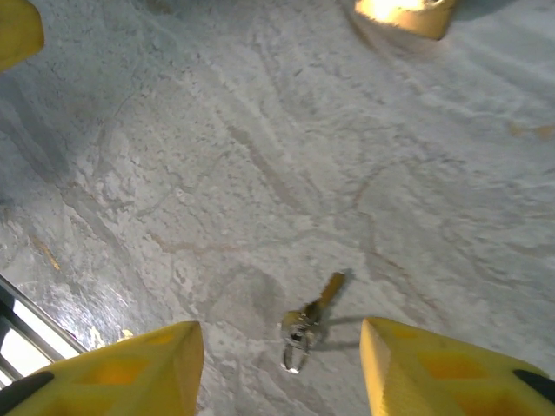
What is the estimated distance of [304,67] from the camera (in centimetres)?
12.3

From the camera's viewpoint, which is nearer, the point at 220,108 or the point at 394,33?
the point at 394,33

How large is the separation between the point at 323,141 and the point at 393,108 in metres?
0.026

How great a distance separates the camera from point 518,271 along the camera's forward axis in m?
0.102

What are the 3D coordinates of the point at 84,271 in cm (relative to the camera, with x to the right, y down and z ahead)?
(-9.6, 3.2, 16.9)

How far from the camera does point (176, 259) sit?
14.8 centimetres

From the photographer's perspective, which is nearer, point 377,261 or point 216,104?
point 377,261

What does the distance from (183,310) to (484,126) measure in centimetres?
13.3

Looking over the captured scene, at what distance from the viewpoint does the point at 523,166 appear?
10.0 cm

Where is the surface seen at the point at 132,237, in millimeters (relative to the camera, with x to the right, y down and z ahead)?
(-67, 14, 157)

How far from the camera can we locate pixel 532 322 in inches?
3.97

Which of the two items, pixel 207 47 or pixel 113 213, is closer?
pixel 207 47

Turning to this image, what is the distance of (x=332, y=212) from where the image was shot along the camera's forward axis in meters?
0.122

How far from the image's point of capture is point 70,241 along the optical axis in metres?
0.172

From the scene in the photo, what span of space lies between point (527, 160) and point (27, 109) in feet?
0.742

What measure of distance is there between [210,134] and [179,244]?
49 millimetres

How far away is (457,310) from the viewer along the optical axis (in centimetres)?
10.8

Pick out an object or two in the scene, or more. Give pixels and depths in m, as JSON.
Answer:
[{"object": "key", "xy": [310, 323], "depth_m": 0.126}]
